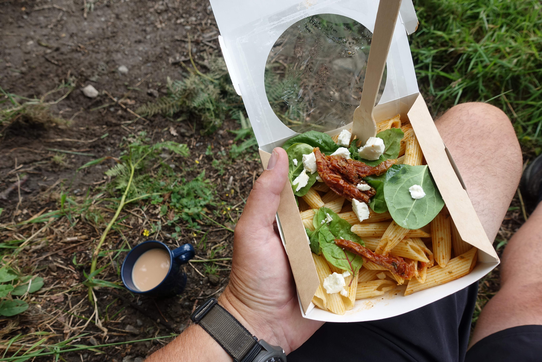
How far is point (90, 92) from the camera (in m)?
0.940
